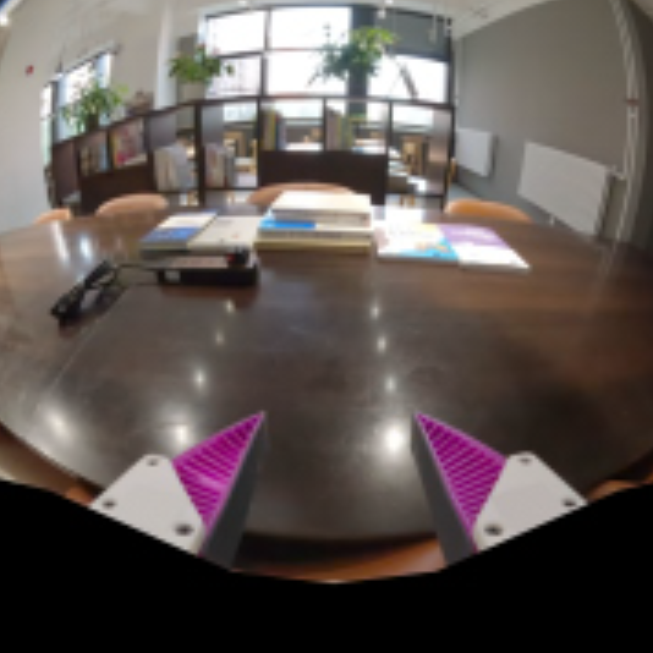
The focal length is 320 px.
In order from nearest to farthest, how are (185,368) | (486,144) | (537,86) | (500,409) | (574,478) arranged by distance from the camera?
1. (574,478)
2. (500,409)
3. (185,368)
4. (537,86)
5. (486,144)

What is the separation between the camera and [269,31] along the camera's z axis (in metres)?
4.194

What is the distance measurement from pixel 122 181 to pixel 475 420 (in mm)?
2520

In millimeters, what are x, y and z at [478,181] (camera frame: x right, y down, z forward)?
(2572, -2385, 4567)

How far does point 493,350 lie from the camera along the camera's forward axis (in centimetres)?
46.4

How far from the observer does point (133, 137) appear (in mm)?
1778

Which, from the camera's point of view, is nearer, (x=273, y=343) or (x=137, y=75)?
(x=273, y=343)

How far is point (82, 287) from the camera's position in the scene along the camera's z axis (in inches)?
20.52

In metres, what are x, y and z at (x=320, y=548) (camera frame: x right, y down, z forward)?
(-0.007, 0.211, 0.247)

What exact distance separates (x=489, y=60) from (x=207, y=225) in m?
5.403

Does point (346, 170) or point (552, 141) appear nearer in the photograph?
point (346, 170)

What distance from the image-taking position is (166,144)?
192.1 centimetres

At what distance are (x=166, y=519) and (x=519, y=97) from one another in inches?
192.97

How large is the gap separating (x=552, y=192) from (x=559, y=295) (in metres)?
3.125

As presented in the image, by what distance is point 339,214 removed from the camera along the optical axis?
727 millimetres

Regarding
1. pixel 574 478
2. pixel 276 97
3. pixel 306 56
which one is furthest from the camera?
pixel 306 56

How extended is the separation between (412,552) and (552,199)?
374.8 cm

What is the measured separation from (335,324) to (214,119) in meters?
2.086

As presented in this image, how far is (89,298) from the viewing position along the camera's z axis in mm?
555

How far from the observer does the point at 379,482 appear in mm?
300

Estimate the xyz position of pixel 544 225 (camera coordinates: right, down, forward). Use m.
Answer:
(0.908, -0.395, 1.057)

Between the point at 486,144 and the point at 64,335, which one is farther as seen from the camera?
the point at 486,144

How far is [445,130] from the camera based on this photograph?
5.572 feet
